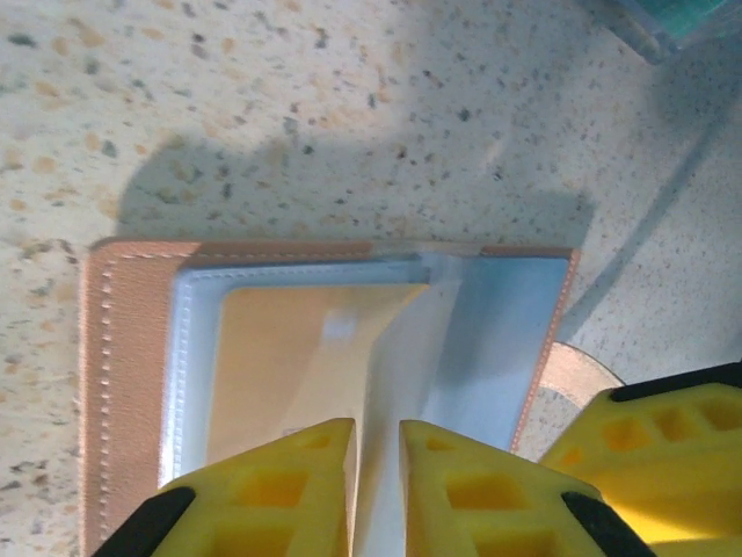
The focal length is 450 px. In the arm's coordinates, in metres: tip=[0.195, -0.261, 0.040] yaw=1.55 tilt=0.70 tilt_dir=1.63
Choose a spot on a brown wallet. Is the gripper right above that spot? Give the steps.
Brown wallet: at (128, 281)
Going straight down, the gripper lands at: (315, 388)
Error right in the picture ≈ -0.035 m
Error up in the picture ≈ 0.037 m
Picture right, in the arm's axes = (cos(yaw), sin(yaw)) = (cos(1.55), sin(1.55)) = (0.021, 1.000)
Picture up, in the arm's axes = (-sin(yaw), cos(yaw)) = (-1.000, 0.021)
Move = error right × picture right + error up × picture up = -0.035 × (0.021, 1.000) + 0.037 × (-1.000, 0.021) = (-0.038, -0.034) m
Goal = tip + move = (0.195, -0.261) + (-0.038, -0.034) = (0.157, -0.295) m
Length of the move = √((-0.038)² + (-0.034)²) = 0.051 m
Lined up (within 0.02 m)? 0.051 ≥ 0.02, so no
